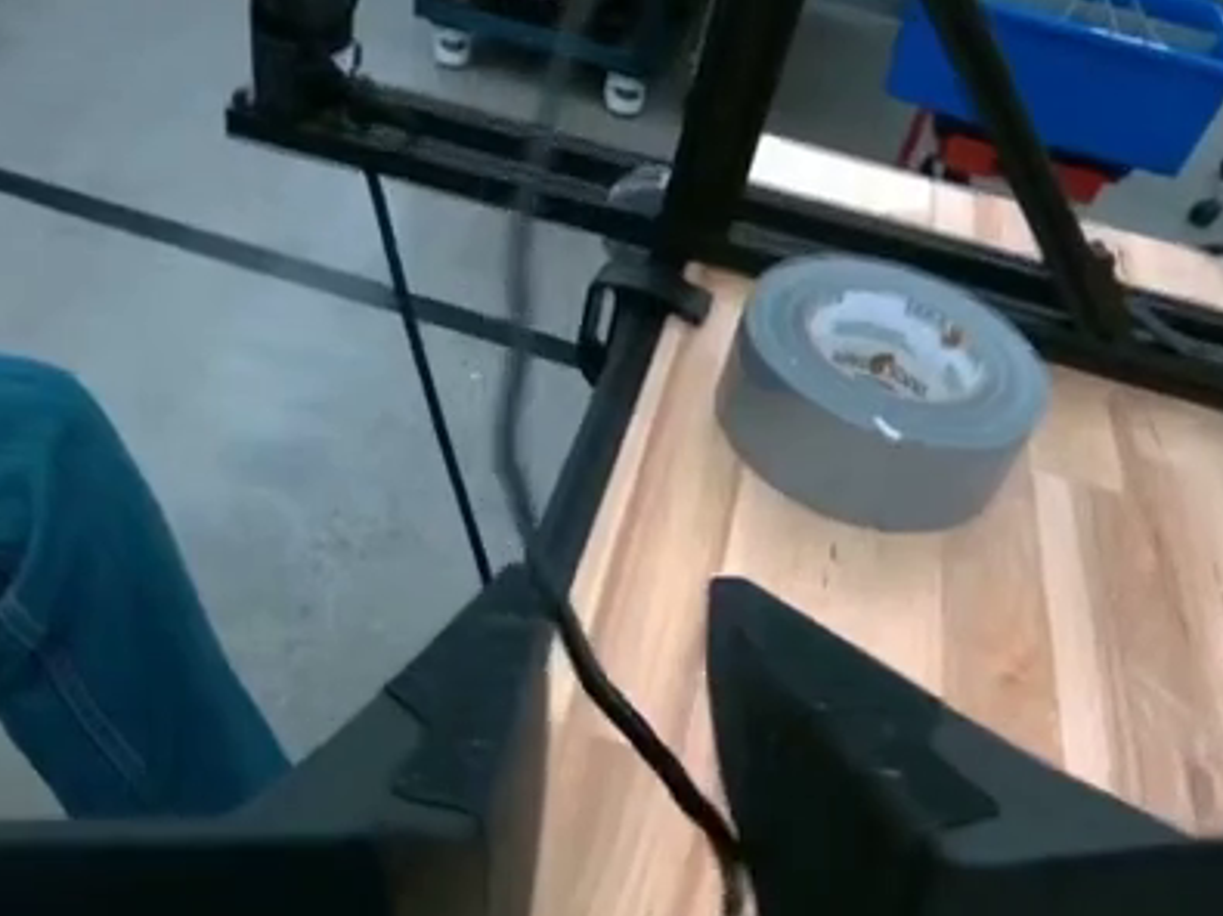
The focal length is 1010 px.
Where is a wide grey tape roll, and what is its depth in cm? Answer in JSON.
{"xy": [908, 348], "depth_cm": 47.3}
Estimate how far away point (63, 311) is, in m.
1.61
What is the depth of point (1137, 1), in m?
1.85
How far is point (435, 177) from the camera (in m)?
0.57
